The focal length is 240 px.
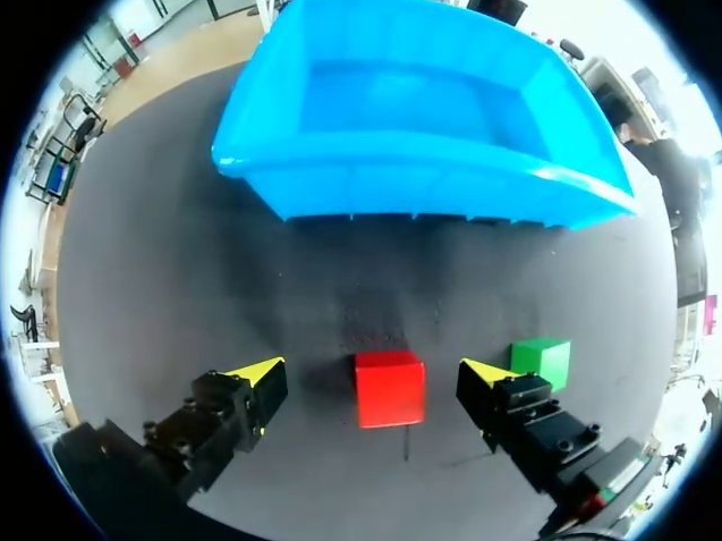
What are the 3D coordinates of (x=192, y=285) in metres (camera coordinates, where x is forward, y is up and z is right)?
(0.121, -0.009, -0.105)

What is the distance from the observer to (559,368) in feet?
0.301

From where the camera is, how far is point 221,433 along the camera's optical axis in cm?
4.7

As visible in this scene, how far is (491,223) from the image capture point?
0.428 ft

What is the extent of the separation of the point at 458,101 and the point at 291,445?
0.263m

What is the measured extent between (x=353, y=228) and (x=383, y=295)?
40 millimetres

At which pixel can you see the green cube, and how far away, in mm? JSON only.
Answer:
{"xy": [541, 360], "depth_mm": 94}

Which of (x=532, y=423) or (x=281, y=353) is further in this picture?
(x=281, y=353)

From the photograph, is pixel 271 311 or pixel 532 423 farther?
pixel 271 311

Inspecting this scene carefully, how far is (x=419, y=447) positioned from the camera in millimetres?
111

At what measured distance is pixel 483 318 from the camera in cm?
12.3

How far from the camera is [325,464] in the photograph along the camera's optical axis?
10.7 cm

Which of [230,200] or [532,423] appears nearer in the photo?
[532,423]

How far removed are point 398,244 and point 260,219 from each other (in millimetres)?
81

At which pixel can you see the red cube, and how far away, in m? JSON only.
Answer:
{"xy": [390, 390], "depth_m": 0.091}

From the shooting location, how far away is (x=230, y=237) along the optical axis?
127 millimetres

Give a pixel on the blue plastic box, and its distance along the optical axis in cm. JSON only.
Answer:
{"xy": [418, 186], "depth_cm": 9.0}

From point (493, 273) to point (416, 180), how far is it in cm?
8.1

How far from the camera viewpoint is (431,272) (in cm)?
12.6

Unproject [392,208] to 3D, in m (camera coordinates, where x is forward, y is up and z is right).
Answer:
(0.117, 0.032, 0.016)
